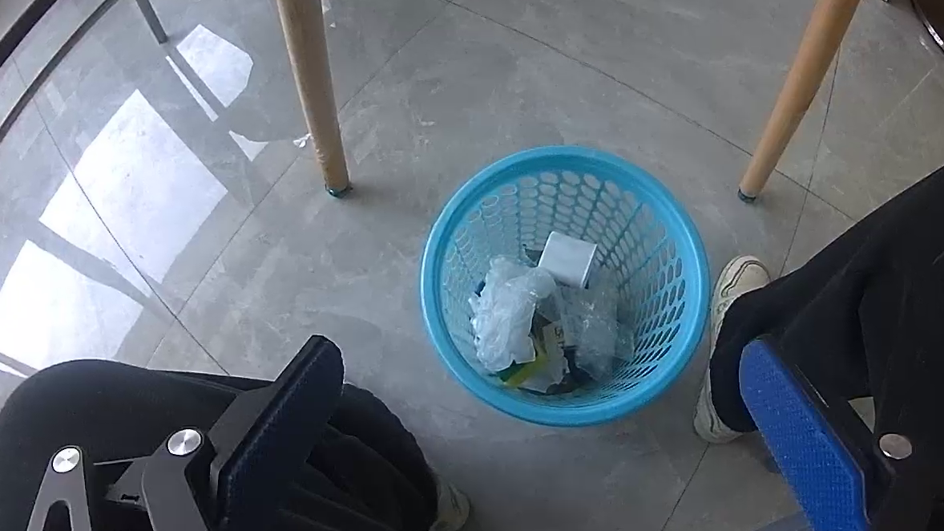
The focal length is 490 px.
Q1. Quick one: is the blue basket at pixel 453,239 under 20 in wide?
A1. yep

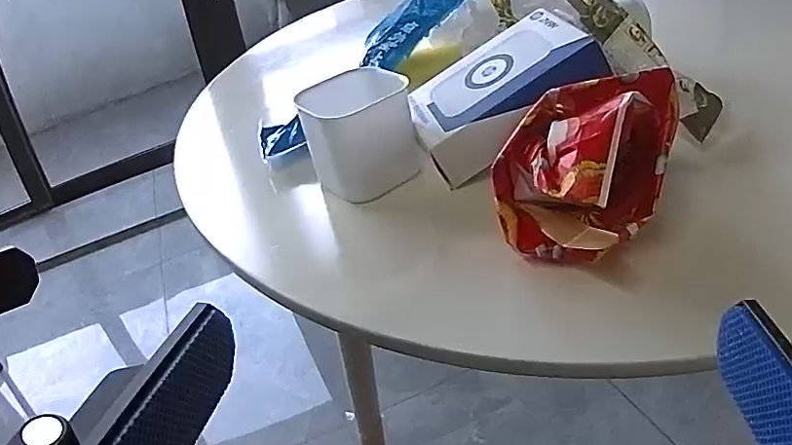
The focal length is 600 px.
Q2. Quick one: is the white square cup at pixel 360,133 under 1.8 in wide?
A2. nope

